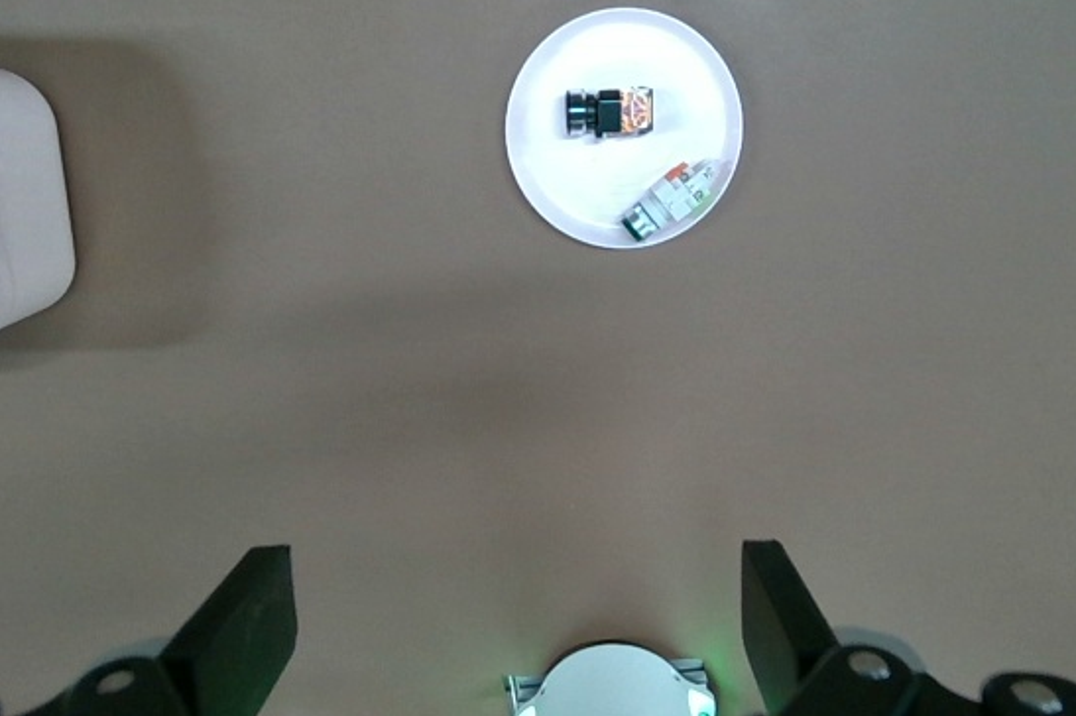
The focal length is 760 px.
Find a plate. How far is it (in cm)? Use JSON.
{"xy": [583, 179], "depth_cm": 61.3}
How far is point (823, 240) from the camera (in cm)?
62.3
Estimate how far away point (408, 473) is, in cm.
67.3
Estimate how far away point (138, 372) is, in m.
0.659
